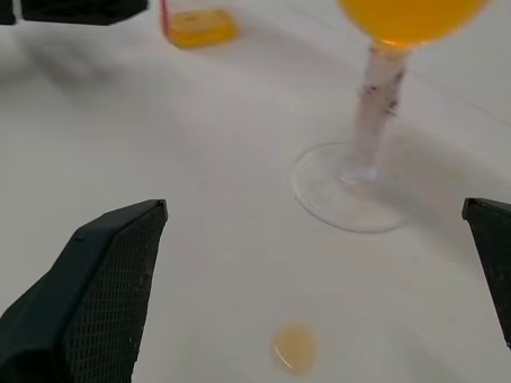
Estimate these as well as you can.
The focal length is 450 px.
| the small orange drop seen at 294,347 - width | 1.7 centimetres |
| the small orange drop seen at 294,347 distance to camera | 17.5 centimetres |
